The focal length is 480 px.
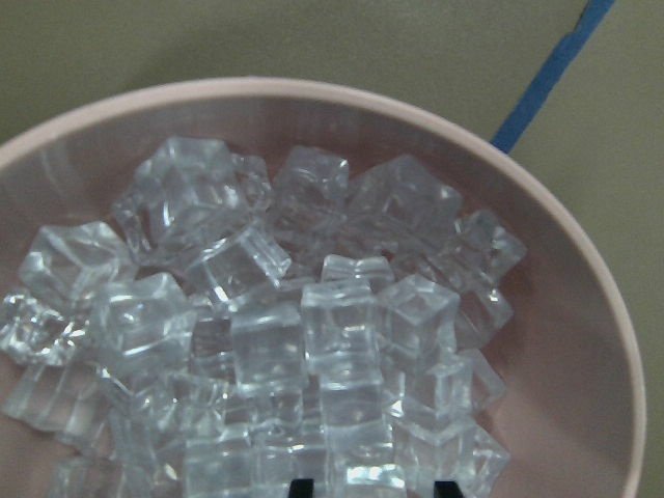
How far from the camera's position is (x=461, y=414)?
0.161 meters

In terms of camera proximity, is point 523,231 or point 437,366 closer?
point 523,231

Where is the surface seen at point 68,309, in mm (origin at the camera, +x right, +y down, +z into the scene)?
(-80, 19, 144)

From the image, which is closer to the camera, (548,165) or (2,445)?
(2,445)

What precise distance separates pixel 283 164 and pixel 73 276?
71 mm

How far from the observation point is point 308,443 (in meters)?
0.155

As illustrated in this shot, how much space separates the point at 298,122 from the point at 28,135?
0.058 m

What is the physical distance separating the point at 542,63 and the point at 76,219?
18.6 centimetres

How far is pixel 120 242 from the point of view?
14.9cm

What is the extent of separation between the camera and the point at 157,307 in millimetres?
149

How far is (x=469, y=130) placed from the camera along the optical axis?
0.203 meters

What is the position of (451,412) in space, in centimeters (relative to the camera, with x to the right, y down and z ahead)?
(3.9, 5.5, 15.8)

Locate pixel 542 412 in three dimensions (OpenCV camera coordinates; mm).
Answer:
(70, 55, 161)

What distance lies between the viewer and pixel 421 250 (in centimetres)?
14.9

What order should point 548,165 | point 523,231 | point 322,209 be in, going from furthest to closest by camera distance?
point 548,165, point 322,209, point 523,231

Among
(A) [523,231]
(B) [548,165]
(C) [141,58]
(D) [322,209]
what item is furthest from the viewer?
(B) [548,165]

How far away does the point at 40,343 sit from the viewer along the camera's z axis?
147 millimetres

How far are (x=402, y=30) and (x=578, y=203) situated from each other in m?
0.110

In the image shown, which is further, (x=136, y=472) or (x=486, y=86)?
(x=486, y=86)

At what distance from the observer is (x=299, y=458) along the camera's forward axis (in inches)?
6.10

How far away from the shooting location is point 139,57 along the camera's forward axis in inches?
7.18

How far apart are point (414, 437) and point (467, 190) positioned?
0.082 metres

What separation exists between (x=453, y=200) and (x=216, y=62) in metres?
0.109
